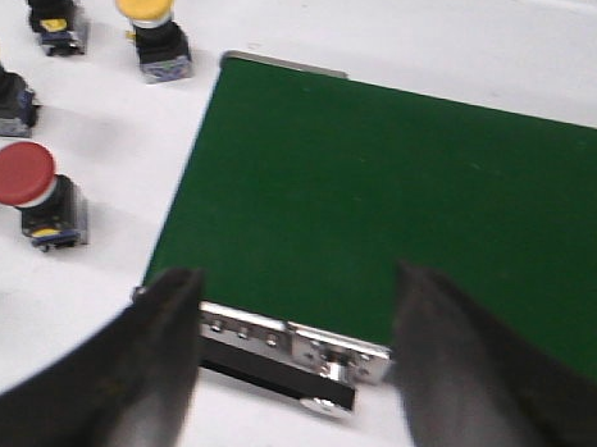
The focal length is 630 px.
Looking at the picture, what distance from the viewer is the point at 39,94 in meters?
0.452

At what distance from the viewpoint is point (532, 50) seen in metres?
0.460

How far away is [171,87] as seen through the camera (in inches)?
17.79

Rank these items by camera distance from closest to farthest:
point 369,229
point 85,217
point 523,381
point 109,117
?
point 523,381, point 369,229, point 85,217, point 109,117

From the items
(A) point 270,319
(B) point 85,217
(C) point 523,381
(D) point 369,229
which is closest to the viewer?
(C) point 523,381

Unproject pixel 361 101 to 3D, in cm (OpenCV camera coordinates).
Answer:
(3.7, -7.1, 36.2)

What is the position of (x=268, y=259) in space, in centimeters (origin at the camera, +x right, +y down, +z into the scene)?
(-1.5, 1.8, 32.5)

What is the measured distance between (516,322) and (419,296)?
21.6 cm

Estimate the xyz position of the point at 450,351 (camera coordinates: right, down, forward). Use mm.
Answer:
(23, 19, 99)

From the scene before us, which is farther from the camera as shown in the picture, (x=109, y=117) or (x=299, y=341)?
(x=109, y=117)

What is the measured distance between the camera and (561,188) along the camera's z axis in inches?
13.31

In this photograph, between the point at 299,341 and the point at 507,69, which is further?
the point at 507,69

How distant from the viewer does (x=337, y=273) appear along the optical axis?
1.054 ft

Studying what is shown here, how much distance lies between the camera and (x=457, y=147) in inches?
13.75

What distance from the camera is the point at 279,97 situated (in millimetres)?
364

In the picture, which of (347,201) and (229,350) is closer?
(229,350)

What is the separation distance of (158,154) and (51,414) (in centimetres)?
37.1

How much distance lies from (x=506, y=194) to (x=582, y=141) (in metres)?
0.057

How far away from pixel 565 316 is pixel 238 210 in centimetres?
17.1

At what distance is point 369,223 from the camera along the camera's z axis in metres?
0.332

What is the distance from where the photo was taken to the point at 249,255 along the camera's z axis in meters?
0.326

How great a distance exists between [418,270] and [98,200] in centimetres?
33.5

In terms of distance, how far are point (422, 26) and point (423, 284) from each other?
0.399m
